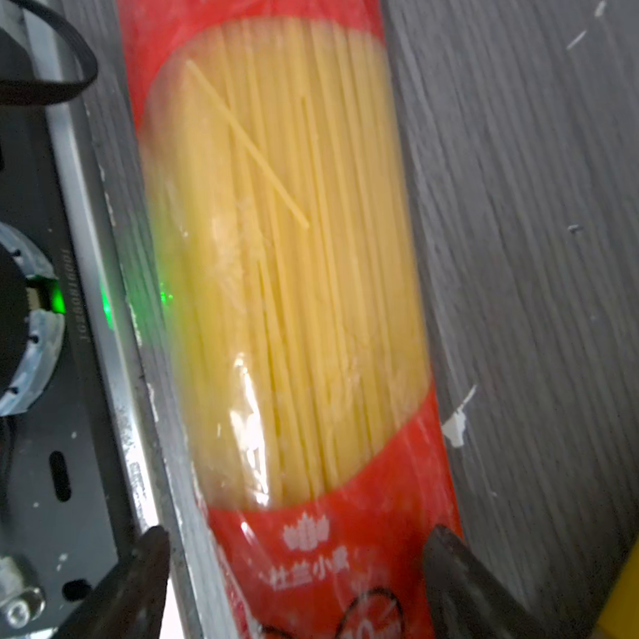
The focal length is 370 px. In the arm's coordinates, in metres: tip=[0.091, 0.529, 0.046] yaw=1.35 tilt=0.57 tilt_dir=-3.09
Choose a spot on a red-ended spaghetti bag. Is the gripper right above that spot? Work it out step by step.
Red-ended spaghetti bag: pixel (291, 286)
Where the gripper would land: (294, 542)
Error right in the picture ≈ 0.001 m
Error up in the picture ≈ 0.062 m
Picture right, in the arm's axes = (cos(yaw), sin(yaw)) = (cos(1.35), sin(1.35)) = (0.219, 0.976)
Picture up, in the arm's axes = (-sin(yaw), cos(yaw)) = (-0.976, 0.219)
Move = error right × picture right + error up × picture up = 0.001 × (0.219, 0.976) + 0.062 × (-0.976, 0.219) = (-0.060, 0.015) m
New position = tip + move = (0.091, 0.529) + (-0.060, 0.015) = (0.031, 0.544) m
Length of the move = √((-0.060)² + 0.015²) = 0.062 m
Lined up (within 0.02 m)? 0.062 ≥ 0.02, so no
